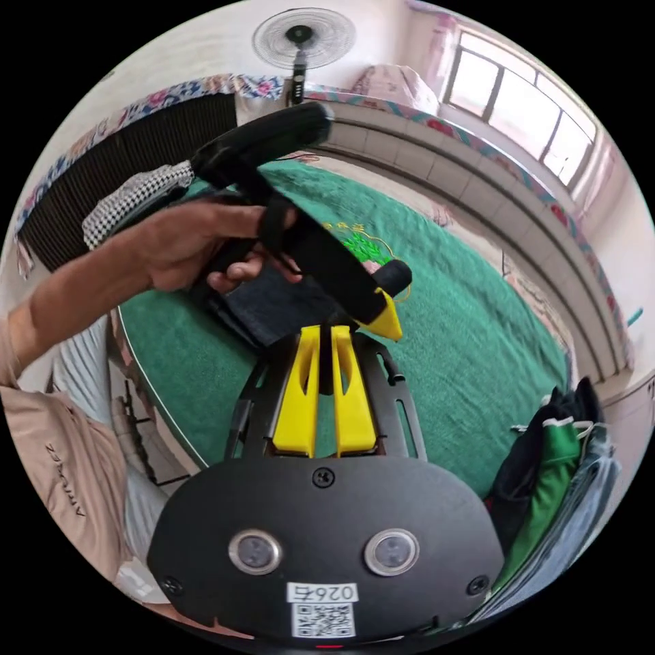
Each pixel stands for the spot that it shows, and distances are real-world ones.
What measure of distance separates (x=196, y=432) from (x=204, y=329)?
0.220 m

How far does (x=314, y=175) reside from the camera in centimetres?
70.9

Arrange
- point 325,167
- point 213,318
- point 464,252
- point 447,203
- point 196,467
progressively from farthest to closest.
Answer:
point 447,203 > point 325,167 > point 464,252 > point 213,318 > point 196,467

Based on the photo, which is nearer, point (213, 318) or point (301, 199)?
point (213, 318)

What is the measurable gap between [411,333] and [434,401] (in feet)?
0.539

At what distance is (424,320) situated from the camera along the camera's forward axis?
17.42 inches

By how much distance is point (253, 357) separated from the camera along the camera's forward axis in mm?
372

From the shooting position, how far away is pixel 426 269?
52.9 cm

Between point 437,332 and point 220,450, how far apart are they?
0.543 m

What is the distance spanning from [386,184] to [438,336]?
861 millimetres

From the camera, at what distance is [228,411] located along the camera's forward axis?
0.321 meters

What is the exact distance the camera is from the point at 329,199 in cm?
63.6

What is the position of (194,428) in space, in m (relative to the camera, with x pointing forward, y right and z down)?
(0.293, -0.262, 0.184)

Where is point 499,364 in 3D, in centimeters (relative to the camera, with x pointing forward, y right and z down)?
(42.0, 49.9, 9.0)

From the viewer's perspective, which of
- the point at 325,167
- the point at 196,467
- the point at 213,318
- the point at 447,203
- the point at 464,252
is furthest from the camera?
the point at 447,203

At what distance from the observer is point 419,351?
40.7 cm

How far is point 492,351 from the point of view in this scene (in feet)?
1.428

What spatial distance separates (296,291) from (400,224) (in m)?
0.474

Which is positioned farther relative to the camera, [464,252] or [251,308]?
[464,252]

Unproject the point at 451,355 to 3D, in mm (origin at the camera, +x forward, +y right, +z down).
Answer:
(412, 301, 54)

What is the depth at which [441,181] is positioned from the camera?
1.086 m

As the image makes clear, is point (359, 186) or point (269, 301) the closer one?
point (269, 301)

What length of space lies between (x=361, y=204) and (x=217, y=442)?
84.0cm
